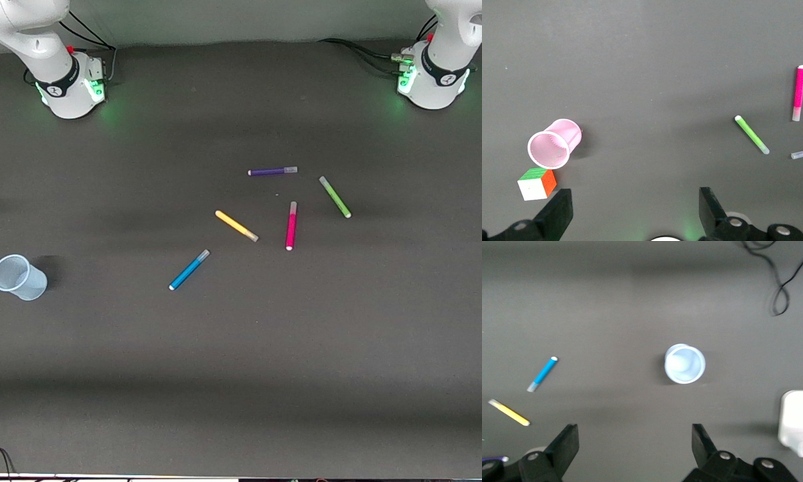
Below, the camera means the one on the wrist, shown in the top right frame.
Between the pink cup at [553, 146] and pixel [707, 26], the object deeper in the scene is the pink cup at [553, 146].
The z-distance from the camera to the colored cube at [538, 183] is 22 inches.
Straight-line distance, pixel [689, 124] to the pink cup at [553, 146]: 13 inches.
Along the camera's viewing axis, pixel [615, 92] is 21 inches out.
